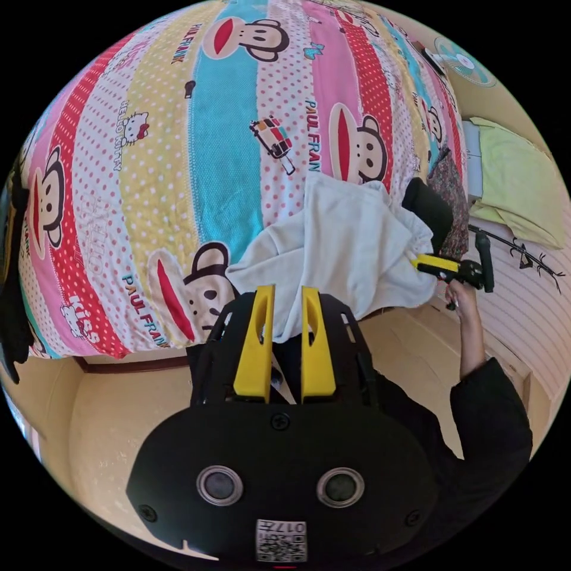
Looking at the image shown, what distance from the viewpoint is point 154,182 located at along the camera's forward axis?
16.6cm

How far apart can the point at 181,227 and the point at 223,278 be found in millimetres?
108

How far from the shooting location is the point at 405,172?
1.060ft

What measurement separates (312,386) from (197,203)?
26.7cm

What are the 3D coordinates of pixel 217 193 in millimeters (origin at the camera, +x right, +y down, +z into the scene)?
(-105, -148, 217)

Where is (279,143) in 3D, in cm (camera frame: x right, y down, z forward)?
(-1.3, -24.7, 21.7)

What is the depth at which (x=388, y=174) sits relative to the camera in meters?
0.310

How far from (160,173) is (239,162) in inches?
4.82

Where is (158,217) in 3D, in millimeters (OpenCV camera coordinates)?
(-191, -109, 191)

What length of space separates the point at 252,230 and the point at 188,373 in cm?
119.0

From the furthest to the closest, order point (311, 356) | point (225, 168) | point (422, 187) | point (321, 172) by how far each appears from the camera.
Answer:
point (422, 187) → point (321, 172) → point (225, 168) → point (311, 356)

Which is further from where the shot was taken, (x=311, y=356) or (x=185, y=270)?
(x=185, y=270)

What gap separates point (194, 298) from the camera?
26.0 centimetres

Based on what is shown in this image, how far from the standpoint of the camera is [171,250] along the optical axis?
21.9 cm

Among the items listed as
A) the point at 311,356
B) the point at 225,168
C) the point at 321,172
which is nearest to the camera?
the point at 311,356

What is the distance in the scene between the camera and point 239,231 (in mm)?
258

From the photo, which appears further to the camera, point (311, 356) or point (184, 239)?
point (184, 239)

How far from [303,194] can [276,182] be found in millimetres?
52

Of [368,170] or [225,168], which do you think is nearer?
[225,168]

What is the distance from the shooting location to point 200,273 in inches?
9.87

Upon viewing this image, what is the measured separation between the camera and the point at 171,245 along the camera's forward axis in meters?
0.217

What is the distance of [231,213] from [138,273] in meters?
0.180

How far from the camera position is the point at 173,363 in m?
1.017
